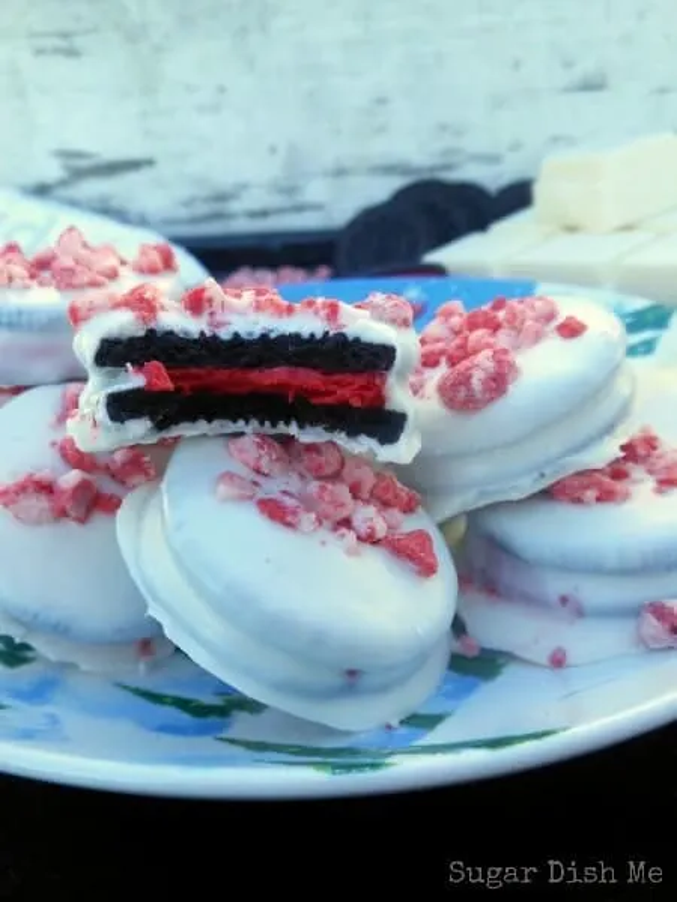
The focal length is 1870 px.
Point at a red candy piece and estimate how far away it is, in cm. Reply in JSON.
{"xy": [479, 381], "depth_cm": 29.2}
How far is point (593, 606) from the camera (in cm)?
28.5
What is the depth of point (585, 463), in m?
0.295
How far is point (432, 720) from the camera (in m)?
0.268
